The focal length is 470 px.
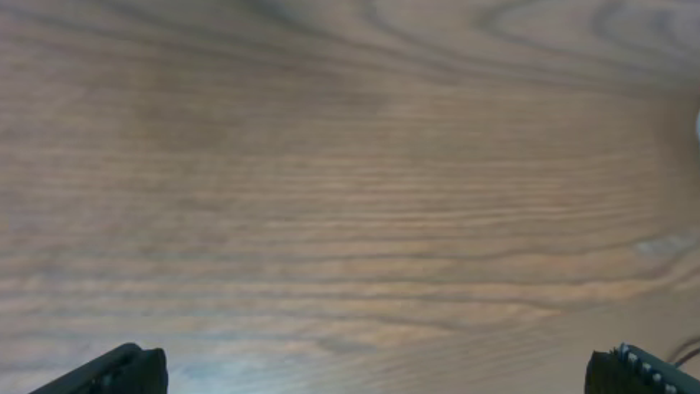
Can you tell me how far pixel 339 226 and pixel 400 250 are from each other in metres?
0.048

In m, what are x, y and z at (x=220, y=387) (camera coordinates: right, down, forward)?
(-0.077, 0.114, 0.282)

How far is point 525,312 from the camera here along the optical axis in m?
0.363

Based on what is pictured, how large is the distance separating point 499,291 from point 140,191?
0.861ft

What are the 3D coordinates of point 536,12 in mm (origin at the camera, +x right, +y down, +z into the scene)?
(165, -163, 405)

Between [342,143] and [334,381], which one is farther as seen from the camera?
[342,143]

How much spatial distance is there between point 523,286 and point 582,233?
80 millimetres

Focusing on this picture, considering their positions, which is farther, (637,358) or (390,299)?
(390,299)

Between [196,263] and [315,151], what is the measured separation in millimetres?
105

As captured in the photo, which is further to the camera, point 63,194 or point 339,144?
point 339,144

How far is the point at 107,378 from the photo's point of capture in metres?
0.083

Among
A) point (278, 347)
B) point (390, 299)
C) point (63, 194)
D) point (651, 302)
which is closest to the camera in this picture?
point (63, 194)

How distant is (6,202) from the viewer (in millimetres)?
258

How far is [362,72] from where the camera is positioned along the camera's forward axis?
33.9cm

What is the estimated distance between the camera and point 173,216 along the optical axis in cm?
28.5

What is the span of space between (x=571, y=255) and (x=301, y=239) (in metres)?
0.235

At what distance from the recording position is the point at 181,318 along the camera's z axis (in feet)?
0.917

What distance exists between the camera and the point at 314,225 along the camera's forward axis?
0.313m

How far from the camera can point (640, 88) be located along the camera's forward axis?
0.441 metres

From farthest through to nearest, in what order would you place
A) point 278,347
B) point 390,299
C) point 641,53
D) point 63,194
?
point 641,53, point 390,299, point 278,347, point 63,194

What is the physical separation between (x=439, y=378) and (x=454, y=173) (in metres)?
0.153

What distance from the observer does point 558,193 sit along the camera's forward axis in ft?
1.277

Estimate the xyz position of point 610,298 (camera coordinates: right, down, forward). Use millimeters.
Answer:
(230, 90, 396)
